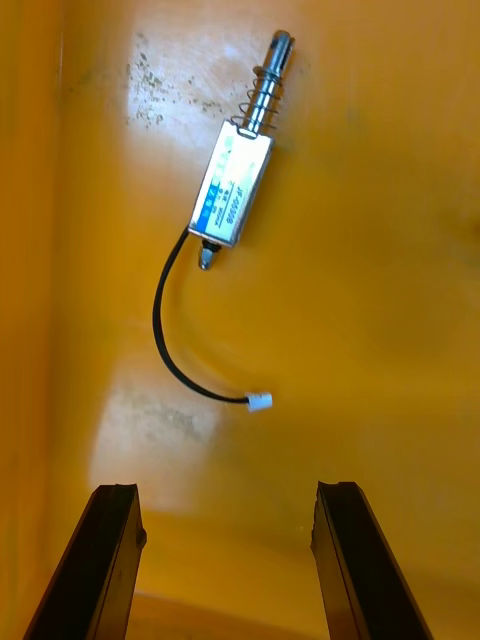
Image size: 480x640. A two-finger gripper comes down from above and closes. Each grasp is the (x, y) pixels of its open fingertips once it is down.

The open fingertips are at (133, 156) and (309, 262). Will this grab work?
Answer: Yes

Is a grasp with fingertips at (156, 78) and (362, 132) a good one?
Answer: Yes

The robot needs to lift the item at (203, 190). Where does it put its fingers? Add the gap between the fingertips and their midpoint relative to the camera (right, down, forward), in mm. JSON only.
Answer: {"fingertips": [[186, 118], [311, 169]], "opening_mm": 37, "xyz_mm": [5, -46, 109]}

